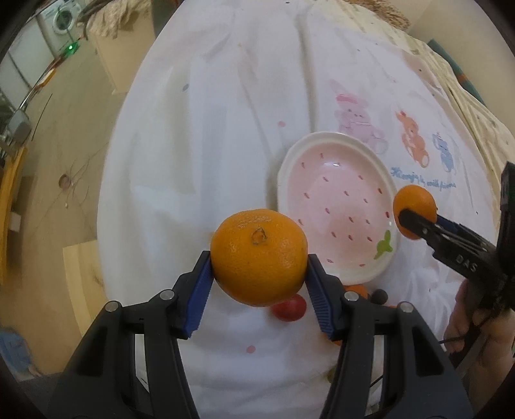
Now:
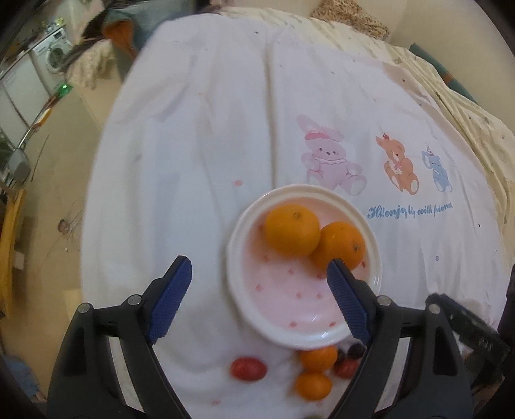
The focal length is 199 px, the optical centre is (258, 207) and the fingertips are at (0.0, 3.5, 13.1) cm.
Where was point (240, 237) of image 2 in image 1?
[288, 169]
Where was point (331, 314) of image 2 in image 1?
[361, 256]
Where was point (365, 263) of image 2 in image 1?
[389, 213]
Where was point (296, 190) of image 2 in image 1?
[334, 137]
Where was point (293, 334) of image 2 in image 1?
[332, 269]
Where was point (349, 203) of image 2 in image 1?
[376, 158]
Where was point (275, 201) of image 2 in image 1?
[317, 143]
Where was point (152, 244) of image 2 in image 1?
[201, 165]
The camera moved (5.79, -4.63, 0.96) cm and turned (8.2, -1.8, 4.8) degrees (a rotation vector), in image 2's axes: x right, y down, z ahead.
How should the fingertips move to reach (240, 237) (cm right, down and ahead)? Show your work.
Same point in image 1: (288, 169)
Lens distortion: small
Without the rotation = (288, 169) rotated by (-8.2, 1.8, -4.8) degrees = (292, 195)
Disparity in x = 292 - 240 = 52 px
Pixels from centre = 292 - 258 = 34 px
Depth = (focal length * move right - pixels from centre * move ahead) / disparity = (199 * 5.79 - 34 * 0.96) / 52 = (1152.21 - 32.64) / 52 = 1119.57 / 52 = 21.5 cm
Right of the camera = (x - centre x) * depth / focal length = (240 - 258) * 21.5 / 199 = -1.9 cm
Down from the camera = (y - centre y) * depth / focal length = (237 - 207) * 21.5 / 199 = 3.2 cm
From the fingertips = (right, down, depth) - fingertips = (-1.9, 3.2, 21.5) - (0.0, 3.5, 13.1) = (-1.9, -0.3, 8.4) cm
If I closed now, would that point be between the fingertips? no
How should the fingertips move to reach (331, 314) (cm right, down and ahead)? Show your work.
Same point in image 1: (361, 256)
Lens distortion: too large to triangulate
Depth by eye: about 20.4 cm
Right of the camera: about 8.8 cm
Down from the camera: about 13.0 cm
From the fingertips = (right, down, depth) - fingertips = (8.8, 13.0, 20.4) - (0.0, 3.5, 13.1) = (8.8, 9.5, 7.3) cm
If I closed now, would that point be between the fingertips? no
